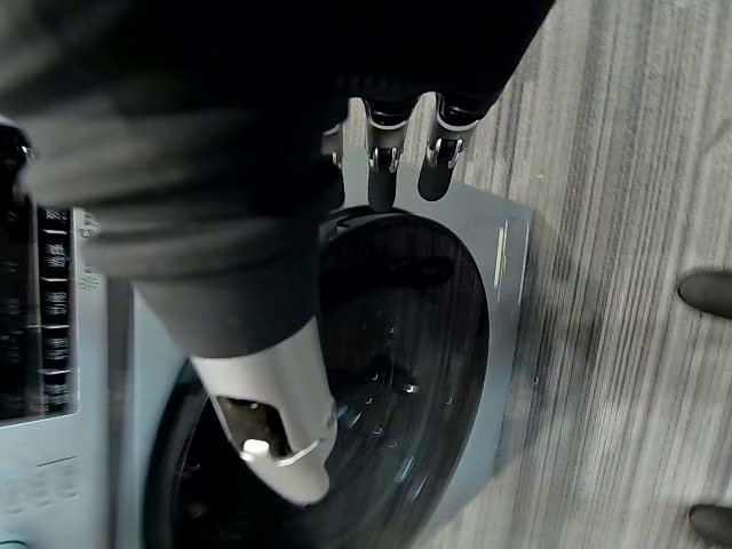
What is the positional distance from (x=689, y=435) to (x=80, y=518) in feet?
2.561

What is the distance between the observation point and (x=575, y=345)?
0.664 m

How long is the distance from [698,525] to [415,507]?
18.41 inches

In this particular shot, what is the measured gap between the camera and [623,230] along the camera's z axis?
60.2 centimetres

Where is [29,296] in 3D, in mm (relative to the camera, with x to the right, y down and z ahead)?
(-175, 3, 199)

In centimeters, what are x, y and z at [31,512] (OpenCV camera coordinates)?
(-19.1, 13.4, 21.7)

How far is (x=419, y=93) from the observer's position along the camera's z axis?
0.084 metres

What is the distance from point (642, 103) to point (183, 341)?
769mm

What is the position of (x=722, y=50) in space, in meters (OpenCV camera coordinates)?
(0.537, -0.346, 0.501)

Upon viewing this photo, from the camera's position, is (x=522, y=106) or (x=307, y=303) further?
(x=522, y=106)

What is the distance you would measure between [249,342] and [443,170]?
0.119m

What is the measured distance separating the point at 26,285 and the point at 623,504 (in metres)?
0.868

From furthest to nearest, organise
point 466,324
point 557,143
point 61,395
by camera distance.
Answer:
point 557,143, point 466,324, point 61,395

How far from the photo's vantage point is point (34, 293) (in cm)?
20.0

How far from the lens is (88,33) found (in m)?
0.044

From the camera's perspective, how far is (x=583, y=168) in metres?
0.635

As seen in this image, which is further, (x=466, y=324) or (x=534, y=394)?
(x=534, y=394)

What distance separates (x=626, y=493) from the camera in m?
0.623

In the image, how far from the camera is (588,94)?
622 millimetres

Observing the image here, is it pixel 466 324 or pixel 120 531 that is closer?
pixel 120 531

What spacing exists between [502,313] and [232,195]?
63.2 cm

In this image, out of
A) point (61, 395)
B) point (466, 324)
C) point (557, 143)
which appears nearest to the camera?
point (61, 395)

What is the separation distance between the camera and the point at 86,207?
6.7 centimetres
